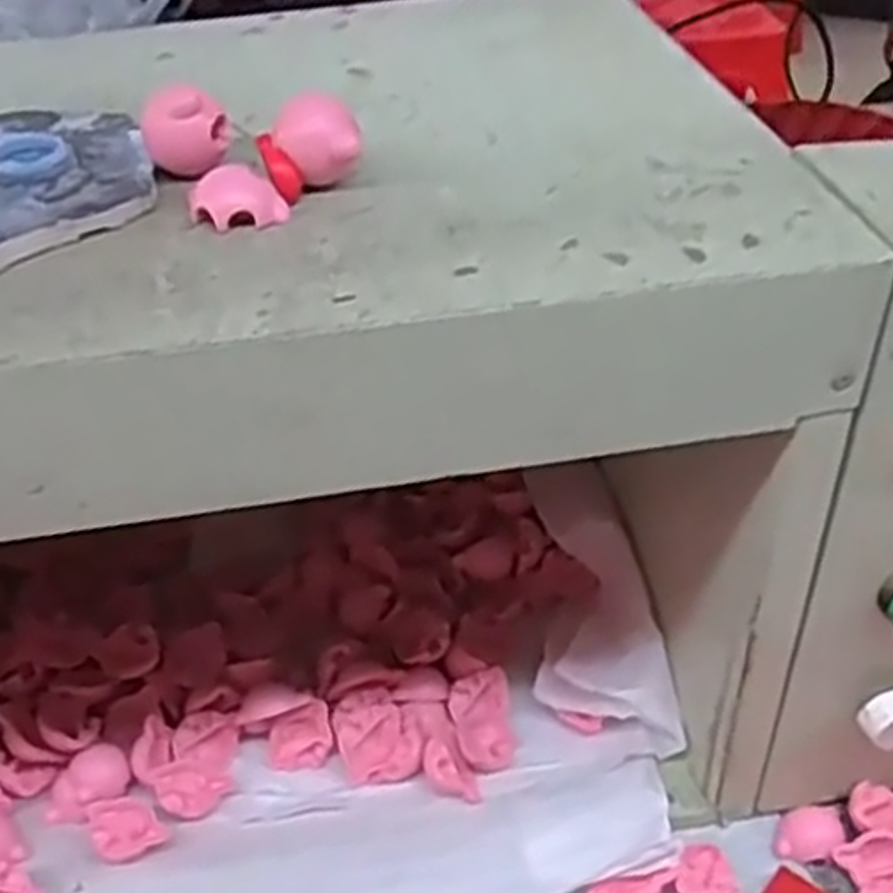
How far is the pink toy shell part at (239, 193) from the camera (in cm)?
37.5
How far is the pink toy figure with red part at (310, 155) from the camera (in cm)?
38.1
